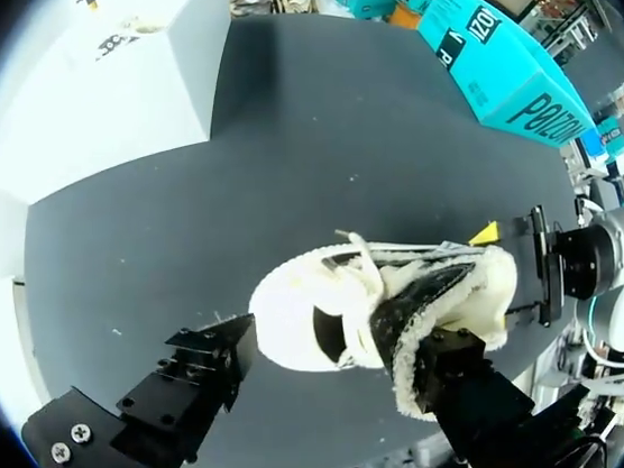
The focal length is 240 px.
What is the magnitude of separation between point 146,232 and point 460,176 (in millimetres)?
364

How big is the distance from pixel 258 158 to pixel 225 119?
0.068 m

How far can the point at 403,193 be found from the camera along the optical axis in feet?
0.771

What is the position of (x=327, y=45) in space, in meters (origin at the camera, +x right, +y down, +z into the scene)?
(0.019, -0.284, 0.275)

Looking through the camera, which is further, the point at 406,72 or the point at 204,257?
the point at 406,72

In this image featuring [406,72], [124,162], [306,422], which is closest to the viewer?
[306,422]

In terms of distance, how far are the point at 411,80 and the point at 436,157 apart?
0.141 m

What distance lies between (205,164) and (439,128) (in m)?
0.291

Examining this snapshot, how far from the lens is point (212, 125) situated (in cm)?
22.5

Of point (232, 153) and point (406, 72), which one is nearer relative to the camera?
point (232, 153)

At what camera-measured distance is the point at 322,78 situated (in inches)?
10.09

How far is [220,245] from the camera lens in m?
0.201

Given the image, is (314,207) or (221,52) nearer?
(314,207)

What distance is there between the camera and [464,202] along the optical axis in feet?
0.805

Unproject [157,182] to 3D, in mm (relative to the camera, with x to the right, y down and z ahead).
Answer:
(-160, -53, 204)

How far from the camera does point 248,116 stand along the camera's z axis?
23.1 centimetres

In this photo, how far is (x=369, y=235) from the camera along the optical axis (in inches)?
8.70

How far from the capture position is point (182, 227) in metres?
0.199

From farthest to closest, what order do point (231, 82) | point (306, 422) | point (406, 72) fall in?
1. point (406, 72)
2. point (231, 82)
3. point (306, 422)

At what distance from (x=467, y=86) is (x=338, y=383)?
0.458 meters

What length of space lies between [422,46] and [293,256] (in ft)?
1.500

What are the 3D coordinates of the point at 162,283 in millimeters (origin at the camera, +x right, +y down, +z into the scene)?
(-140, 46, 186)

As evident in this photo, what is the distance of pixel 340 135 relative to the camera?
9.44 inches
